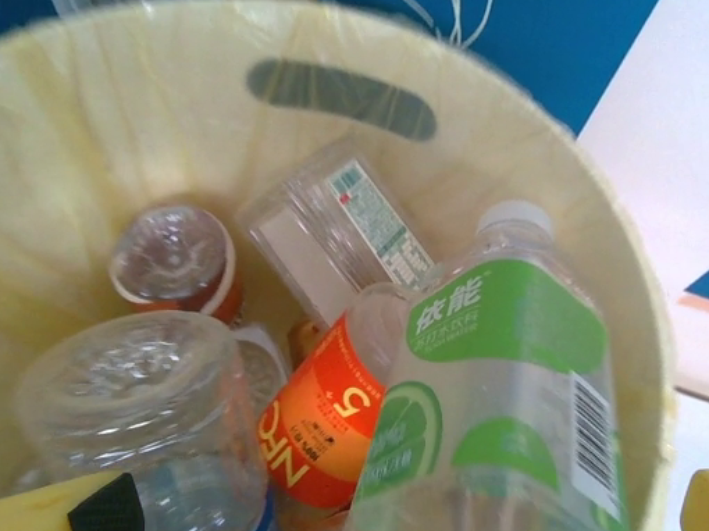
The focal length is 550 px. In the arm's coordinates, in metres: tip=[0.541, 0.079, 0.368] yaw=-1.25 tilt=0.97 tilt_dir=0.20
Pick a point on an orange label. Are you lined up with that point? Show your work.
Orange label: pixel (319, 424)
Going straight down, the gripper lands at: (390, 519)
Gap right in the picture ≈ -0.016 m
Gap up in the picture ≈ 0.042 m
Picture right, in the arm's axes = (cos(yaw), sin(yaw)) = (cos(-1.25), sin(-1.25)) = (0.315, -0.949)
Picture up, in the arm's axes = (-sin(yaw), cos(yaw)) = (0.949, 0.315)
Move = gap right × picture right + gap up × picture up = -0.016 × (0.315, -0.949) + 0.042 × (0.949, 0.315) = (0.035, 0.028) m
New position = tip + move = (0.541, 0.079) + (0.035, 0.028) = (0.576, 0.107) m
Distance to move = √(0.035² + 0.028²) = 0.045 m
Lined up (within 0.02 m)? 0.045 ≥ 0.02, so no
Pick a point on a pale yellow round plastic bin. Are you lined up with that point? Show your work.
Pale yellow round plastic bin: pixel (96, 116)
Going straight down, the gripper lands at: (390, 519)
Gap right in the picture ≈ -0.111 m
Gap up in the picture ≈ 0.153 m
Picture right, in the arm's axes = (cos(yaw), sin(yaw)) = (cos(-1.25), sin(-1.25)) = (0.315, -0.949)
Picture up, in the arm's axes = (-sin(yaw), cos(yaw)) = (0.949, 0.315)
Move = gap right × picture right + gap up × picture up = -0.111 × (0.315, -0.949) + 0.153 × (0.949, 0.315) = (0.110, 0.154) m
New position = tip + move = (0.541, 0.079) + (0.110, 0.154) = (0.651, 0.233) m
Distance to move = √(0.110² + 0.154²) = 0.189 m
Lined up (within 0.02 m)? 0.189 ≥ 0.02, so no
